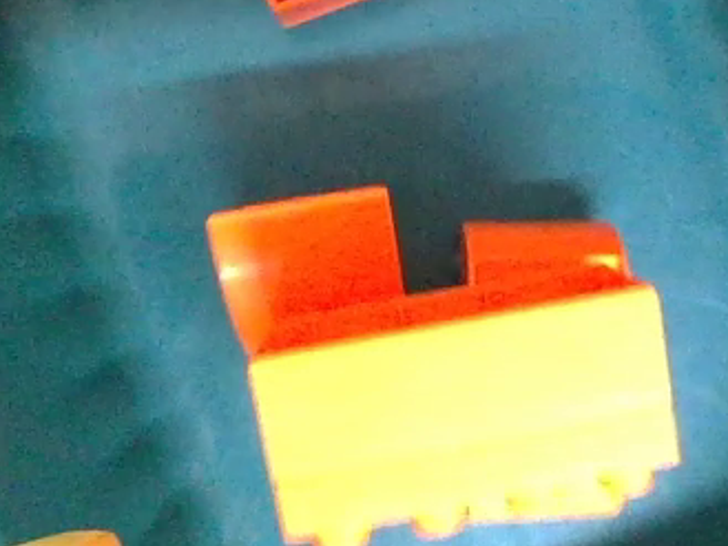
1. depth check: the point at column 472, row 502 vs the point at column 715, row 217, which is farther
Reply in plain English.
That would be the point at column 715, row 217.
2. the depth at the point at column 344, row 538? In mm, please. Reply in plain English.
141 millimetres or so.
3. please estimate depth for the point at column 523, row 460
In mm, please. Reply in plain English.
The depth is 136 millimetres.
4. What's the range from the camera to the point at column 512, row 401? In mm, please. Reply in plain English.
Estimated at 135 millimetres.
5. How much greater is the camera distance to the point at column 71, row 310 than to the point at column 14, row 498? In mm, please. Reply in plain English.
Just about 34 millimetres.
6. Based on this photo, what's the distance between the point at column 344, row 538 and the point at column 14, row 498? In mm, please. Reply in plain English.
About 49 millimetres.
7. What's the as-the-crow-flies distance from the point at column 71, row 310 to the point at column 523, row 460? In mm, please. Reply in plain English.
Best guess: 88 millimetres.
